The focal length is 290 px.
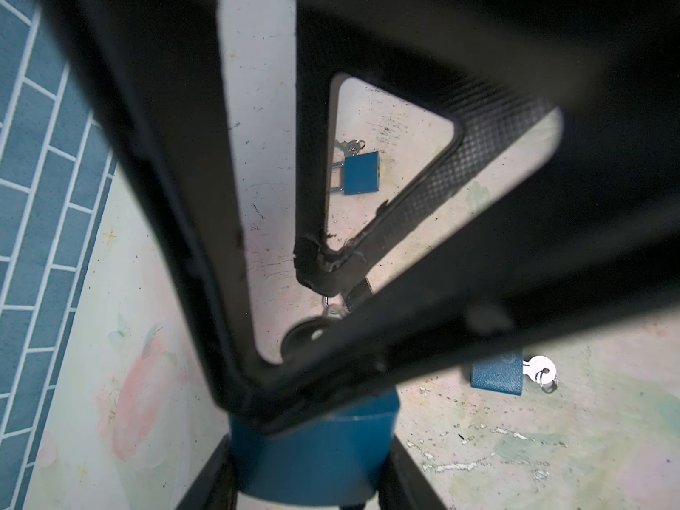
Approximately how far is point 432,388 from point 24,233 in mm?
547

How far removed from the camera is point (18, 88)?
0.33m

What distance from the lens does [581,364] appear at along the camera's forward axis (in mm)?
238

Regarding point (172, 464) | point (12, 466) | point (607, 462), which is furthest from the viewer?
point (12, 466)

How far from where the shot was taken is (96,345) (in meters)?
0.39

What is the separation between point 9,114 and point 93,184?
0.386ft

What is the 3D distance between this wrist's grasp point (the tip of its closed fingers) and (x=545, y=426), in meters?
0.24

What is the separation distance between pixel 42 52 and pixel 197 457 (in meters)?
0.53

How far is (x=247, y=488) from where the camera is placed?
0.241 feet

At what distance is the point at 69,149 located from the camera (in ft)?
1.28

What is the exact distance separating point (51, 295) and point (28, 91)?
26.4cm

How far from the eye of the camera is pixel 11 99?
0.33 meters

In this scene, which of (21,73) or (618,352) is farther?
(21,73)

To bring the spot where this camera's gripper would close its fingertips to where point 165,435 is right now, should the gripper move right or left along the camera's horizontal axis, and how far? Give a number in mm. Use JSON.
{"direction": "left", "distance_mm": 212}

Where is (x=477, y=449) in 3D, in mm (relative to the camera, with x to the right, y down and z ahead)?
(113, 152, 243)

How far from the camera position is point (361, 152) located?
32.6 cm

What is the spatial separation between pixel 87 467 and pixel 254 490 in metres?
0.50

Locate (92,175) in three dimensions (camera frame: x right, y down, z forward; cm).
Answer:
(-39.7, -12.0, 42.3)

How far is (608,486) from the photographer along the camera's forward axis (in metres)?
0.22

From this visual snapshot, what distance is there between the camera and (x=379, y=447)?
0.08m

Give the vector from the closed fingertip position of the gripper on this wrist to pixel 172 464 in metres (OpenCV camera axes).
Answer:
(-0.197, 0.185, 0.227)

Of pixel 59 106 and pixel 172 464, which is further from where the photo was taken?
pixel 59 106

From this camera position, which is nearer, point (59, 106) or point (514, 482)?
point (514, 482)

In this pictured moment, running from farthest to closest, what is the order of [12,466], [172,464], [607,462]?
[12,466], [172,464], [607,462]

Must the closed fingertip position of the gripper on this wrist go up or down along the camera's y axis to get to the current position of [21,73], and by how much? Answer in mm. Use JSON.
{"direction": "up", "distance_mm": 274}

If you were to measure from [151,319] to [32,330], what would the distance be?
200 millimetres

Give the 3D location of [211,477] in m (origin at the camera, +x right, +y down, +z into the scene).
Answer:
(-0.032, 0.053, 0.065)
